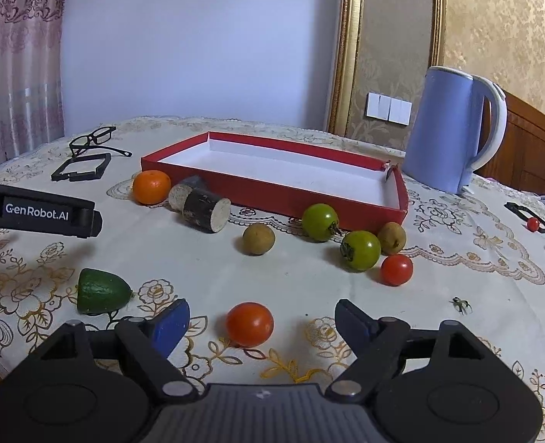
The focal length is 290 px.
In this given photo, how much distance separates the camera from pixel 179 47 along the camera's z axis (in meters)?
0.931

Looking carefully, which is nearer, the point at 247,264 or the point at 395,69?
the point at 247,264

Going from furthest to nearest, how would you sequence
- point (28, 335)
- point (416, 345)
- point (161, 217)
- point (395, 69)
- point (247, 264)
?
point (395, 69) > point (161, 217) > point (247, 264) > point (28, 335) > point (416, 345)

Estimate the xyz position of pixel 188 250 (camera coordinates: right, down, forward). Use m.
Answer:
(-0.069, 0.024, 0.229)

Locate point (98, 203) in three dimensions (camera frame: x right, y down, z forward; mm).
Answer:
(-197, -23, 285)

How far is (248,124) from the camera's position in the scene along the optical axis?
29.58 inches

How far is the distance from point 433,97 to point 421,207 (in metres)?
0.230

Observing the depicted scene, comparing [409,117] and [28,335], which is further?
[409,117]

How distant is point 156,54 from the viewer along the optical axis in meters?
0.940

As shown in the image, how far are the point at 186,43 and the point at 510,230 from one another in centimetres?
114.9

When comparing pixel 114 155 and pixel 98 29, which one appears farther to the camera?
pixel 98 29

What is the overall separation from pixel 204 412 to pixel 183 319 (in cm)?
7.8

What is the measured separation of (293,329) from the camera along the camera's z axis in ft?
0.551

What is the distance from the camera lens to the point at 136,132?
61.0 cm

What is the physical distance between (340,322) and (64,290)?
0.187 meters

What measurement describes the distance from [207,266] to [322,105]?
0.961 meters

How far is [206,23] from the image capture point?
0.887 meters

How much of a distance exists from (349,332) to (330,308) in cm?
7.4

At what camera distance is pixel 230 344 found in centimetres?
15.3

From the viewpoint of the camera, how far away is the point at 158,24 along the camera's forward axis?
88.2 cm

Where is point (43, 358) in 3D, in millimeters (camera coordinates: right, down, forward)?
(-67, 39, 57)

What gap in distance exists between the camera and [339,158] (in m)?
0.434

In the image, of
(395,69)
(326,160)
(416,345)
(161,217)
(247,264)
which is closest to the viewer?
(416,345)
